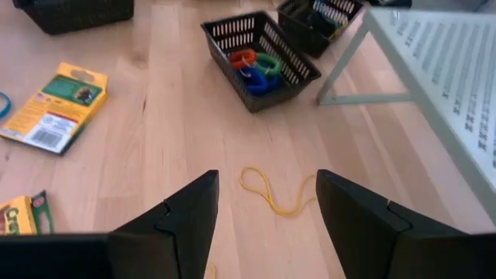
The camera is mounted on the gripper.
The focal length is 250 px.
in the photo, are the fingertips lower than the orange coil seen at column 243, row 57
Yes.
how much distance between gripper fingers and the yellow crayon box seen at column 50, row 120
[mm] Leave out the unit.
302
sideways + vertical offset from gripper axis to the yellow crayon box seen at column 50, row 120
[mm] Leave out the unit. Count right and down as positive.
(-239, 28)
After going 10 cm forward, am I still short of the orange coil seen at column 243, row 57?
Yes.
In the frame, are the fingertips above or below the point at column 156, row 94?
Below.
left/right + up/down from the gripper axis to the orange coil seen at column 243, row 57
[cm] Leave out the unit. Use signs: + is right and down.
(-1.6, -3.5)
